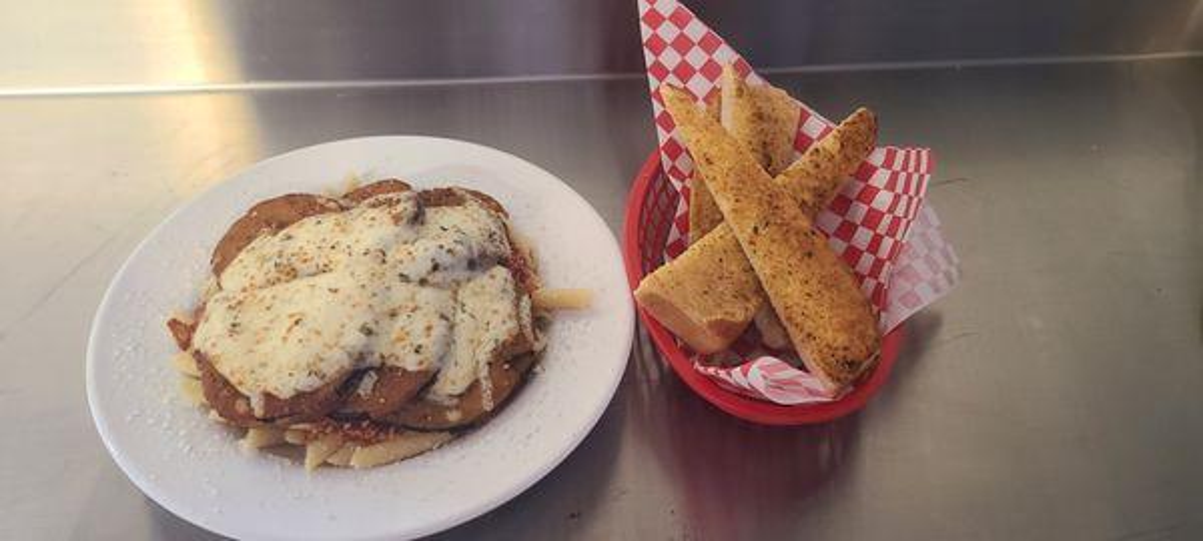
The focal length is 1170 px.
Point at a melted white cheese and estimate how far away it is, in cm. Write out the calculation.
Position in the image: (363, 299)
Opposite edges: (199, 331), (508, 271)
Size in pixels = sqrt((508 - 199)^2 + (331 - 271)^2) = 315 px
Actual size: about 15.3 cm
Depth = focal length * actual size / size in pixels = 1170 * 15.3 / 315 = 56.8 cm
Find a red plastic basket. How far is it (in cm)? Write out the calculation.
Position in the image: (650, 257)
Opposite edges: (626, 207), (825, 419)
Size in pixels = sqrt((825 - 626)^2 + (419 - 207)^2) = 291 px
Actual size: about 15.7 cm
Depth = focal length * actual size / size in pixels = 1170 * 15.7 / 291 = 63.1 cm
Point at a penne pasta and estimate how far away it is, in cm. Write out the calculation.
Position in the image: (397, 449)
Opposite edges: (351, 461), (452, 435)
Size in pixels = sqrt((452 - 351)^2 + (461 - 435)^2) = 104 px
Actual size: about 4.8 cm
Depth = focal length * actual size / size in pixels = 1170 * 4.8 / 104 = 54.0 cm
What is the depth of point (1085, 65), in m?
0.84
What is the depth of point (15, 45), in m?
0.79
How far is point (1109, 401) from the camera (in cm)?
64.7
